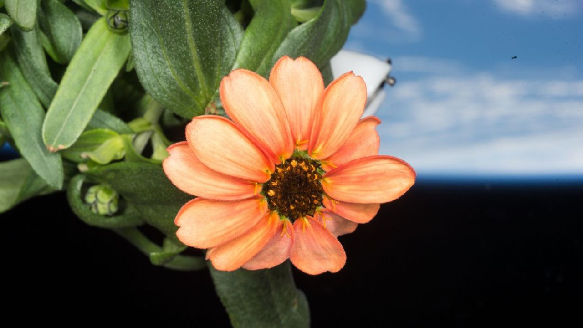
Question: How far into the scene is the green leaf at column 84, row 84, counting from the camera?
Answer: Approximately 0.296 metres

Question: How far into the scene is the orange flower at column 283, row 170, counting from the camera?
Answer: Approximately 0.260 metres

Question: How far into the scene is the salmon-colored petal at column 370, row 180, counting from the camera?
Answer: Approximately 0.252 metres

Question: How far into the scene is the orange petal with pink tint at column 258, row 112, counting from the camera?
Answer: Approximately 0.249 metres

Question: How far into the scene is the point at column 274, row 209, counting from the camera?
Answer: Approximately 0.261 metres

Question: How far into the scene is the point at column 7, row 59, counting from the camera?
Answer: Approximately 0.303 metres

